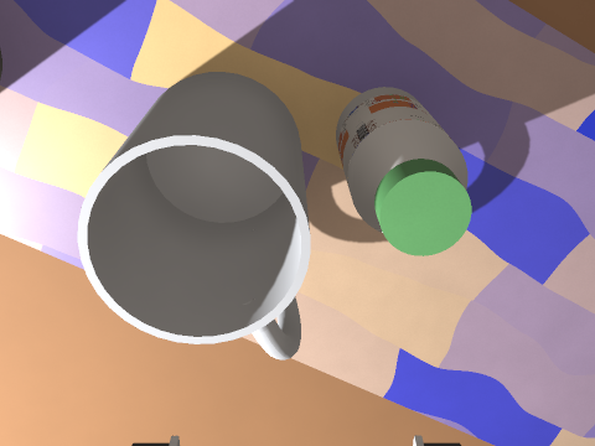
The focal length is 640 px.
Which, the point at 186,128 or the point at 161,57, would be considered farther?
the point at 161,57

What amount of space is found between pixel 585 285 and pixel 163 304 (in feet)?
0.727

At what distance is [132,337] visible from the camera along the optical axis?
0.339 m

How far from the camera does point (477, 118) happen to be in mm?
294

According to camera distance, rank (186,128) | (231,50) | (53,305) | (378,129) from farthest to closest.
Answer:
(53,305), (231,50), (378,129), (186,128)

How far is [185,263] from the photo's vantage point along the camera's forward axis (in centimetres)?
26.4

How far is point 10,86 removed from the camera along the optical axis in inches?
11.15

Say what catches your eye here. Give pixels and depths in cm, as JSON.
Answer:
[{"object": "bottle", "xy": [403, 171], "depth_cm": 20.8}, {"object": "mug", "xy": [203, 218], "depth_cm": 30.7}]

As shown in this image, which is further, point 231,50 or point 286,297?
point 231,50

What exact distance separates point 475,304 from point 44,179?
0.732ft

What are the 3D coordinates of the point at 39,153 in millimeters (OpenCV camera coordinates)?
(-119, -32, 296)

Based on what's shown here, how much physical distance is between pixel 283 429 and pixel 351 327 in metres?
0.077

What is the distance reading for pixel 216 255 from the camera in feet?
0.904

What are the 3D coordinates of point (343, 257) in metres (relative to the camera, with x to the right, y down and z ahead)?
(0.023, 0.017, 0.321)

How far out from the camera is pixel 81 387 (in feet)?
1.150

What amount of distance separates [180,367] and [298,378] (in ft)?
0.211

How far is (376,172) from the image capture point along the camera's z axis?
0.221 meters

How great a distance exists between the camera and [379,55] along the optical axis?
28.2 cm
